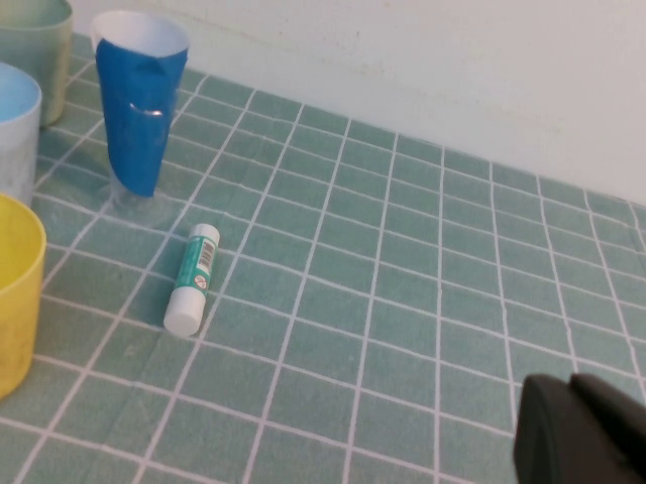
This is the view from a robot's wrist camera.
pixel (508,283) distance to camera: 47.9 centimetres.
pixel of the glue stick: (191,280)
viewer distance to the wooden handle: No wooden handle in view.
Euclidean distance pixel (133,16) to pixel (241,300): 18.7 centimetres.
